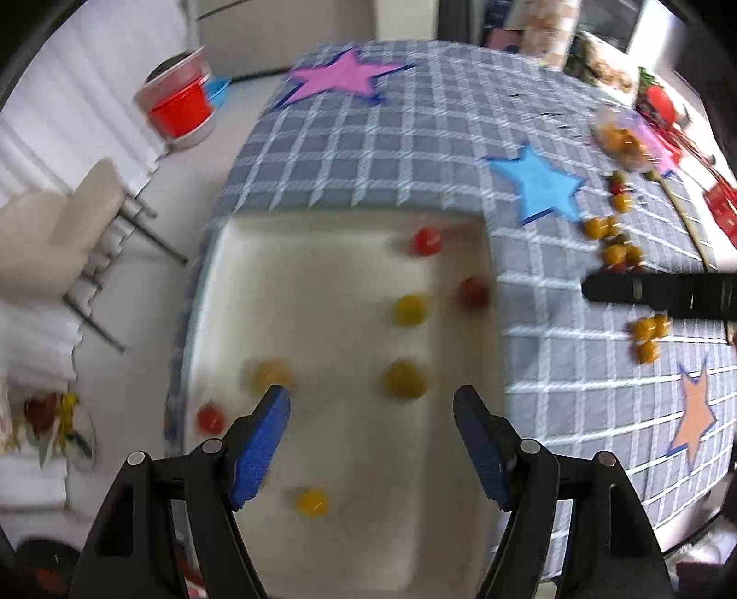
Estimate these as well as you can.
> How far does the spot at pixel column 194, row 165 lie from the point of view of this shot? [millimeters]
~1045 mm
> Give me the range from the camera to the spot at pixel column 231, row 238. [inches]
~8.5 in
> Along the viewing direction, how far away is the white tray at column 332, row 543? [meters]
~0.150 m
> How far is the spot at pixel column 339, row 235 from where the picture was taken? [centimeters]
~22.0 cm
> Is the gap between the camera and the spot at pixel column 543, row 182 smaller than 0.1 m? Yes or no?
No
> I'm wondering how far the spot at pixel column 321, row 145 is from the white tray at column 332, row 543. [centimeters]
~35.9 cm
